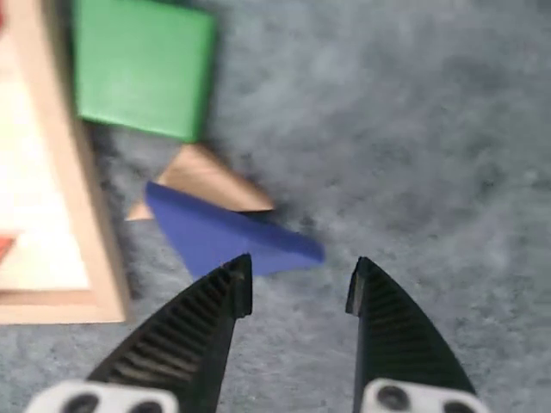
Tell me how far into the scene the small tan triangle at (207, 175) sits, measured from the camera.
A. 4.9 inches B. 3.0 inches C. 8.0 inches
A
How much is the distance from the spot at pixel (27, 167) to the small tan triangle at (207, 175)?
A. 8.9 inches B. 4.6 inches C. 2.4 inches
C
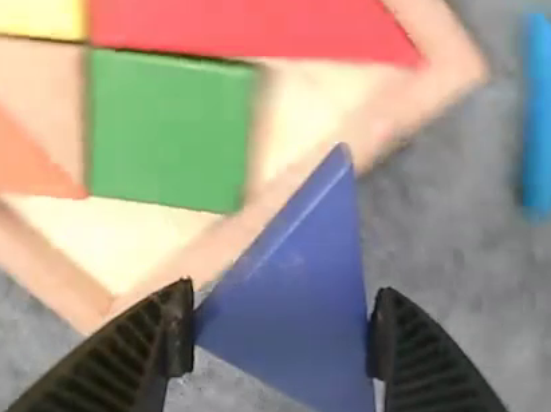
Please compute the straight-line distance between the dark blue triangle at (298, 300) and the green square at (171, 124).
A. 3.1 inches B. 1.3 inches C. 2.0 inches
C
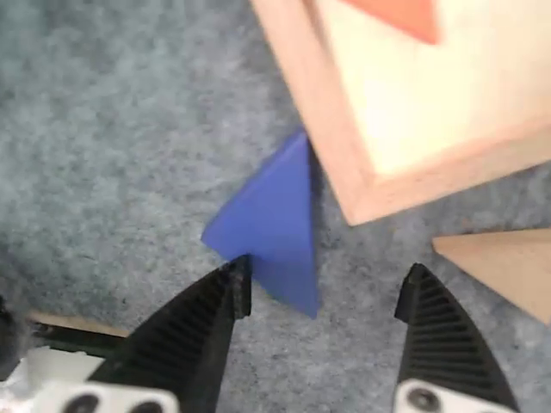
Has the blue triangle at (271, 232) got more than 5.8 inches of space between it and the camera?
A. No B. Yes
A
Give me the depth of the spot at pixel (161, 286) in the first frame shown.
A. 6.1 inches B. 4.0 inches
A
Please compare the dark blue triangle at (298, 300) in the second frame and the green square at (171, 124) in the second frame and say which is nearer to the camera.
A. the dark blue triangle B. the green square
A
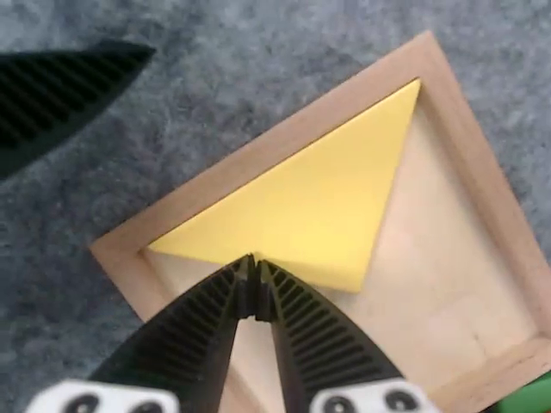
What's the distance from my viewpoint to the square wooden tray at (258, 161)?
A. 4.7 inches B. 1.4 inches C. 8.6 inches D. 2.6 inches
A
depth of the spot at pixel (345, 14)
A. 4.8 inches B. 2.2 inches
A
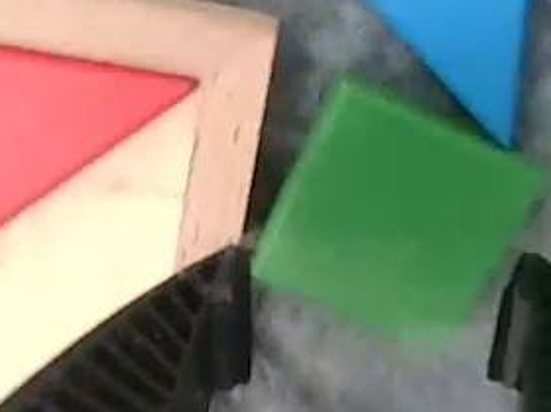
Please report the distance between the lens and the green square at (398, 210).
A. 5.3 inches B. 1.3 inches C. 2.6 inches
A
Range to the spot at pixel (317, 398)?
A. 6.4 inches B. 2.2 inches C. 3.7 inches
A
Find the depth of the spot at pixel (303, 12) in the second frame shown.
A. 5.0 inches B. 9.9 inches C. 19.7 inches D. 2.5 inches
A
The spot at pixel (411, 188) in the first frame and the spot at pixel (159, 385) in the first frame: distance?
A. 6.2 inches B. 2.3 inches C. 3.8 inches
C
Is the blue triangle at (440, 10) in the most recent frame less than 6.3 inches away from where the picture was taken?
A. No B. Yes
B
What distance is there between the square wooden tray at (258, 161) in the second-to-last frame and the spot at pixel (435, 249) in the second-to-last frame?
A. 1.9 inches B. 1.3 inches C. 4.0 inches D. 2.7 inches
D
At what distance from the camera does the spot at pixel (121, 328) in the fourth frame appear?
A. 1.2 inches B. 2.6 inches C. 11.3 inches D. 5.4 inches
D
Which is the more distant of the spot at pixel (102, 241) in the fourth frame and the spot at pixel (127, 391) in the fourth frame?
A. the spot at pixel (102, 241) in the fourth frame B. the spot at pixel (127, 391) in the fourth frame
A
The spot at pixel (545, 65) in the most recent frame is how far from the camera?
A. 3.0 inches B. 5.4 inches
B
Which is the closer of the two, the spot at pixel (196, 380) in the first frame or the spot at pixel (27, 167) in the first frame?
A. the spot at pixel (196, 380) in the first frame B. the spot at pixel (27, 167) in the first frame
A
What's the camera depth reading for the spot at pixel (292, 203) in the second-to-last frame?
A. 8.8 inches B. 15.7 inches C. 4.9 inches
C
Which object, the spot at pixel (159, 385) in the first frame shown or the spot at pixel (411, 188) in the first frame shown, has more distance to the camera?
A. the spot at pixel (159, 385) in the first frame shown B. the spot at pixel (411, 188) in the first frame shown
B
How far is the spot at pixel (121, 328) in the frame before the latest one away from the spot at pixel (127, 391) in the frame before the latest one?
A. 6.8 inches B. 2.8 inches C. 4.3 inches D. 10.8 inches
B
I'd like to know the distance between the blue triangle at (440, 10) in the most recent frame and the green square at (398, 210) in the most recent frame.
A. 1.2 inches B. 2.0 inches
A
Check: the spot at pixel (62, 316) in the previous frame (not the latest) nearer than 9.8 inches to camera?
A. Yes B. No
A
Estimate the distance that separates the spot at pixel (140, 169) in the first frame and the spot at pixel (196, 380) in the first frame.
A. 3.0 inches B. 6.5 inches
A
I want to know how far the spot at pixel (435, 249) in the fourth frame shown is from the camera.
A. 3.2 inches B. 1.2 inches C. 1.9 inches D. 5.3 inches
D
